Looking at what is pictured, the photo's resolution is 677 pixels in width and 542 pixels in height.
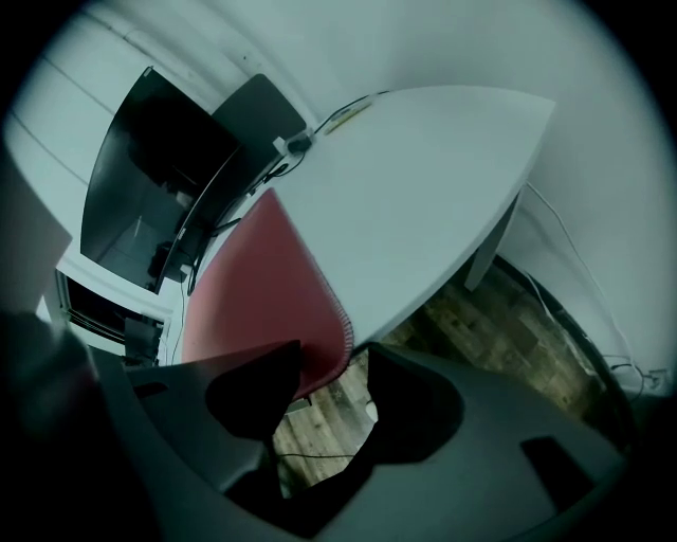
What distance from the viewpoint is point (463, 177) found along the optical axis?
3.99 inches

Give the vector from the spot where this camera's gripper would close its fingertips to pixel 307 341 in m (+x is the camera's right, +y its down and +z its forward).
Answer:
(-0.015, 0.003, 0.005)

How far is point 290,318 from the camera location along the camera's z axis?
0.13 m

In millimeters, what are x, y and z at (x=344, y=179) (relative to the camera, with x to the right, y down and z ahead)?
(10, -110, 186)

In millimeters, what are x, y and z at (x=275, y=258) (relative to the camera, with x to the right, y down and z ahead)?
(-73, -10, 185)

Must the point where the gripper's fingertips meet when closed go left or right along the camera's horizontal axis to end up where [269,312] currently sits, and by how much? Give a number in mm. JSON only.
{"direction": "left", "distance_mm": 60}

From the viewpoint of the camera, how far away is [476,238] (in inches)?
3.25

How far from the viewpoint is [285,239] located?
0.19m

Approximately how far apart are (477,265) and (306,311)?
70.8cm

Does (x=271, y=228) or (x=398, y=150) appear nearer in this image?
(x=398, y=150)

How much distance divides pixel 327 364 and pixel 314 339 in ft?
0.07

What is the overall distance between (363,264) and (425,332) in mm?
757

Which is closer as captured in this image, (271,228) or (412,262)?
(412,262)

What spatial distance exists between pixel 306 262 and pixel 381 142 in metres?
0.19

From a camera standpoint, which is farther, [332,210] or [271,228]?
[271,228]

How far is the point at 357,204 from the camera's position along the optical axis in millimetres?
153

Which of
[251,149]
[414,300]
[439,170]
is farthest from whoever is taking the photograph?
[251,149]

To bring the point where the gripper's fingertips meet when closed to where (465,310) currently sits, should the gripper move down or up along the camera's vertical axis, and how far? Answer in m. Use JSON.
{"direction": "down", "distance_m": 0.152}

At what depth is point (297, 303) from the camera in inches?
5.28

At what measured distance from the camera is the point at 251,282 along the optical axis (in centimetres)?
19.6

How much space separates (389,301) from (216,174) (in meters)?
0.49

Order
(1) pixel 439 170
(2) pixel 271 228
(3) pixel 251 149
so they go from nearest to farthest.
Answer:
(1) pixel 439 170, (2) pixel 271 228, (3) pixel 251 149

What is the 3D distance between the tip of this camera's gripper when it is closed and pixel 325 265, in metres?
0.06

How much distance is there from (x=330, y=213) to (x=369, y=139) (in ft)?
0.51

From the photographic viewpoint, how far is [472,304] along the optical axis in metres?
0.61

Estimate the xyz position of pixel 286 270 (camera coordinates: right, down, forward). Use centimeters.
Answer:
(-5.3, 0.4, 16.3)

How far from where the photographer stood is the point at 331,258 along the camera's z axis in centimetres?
13.9
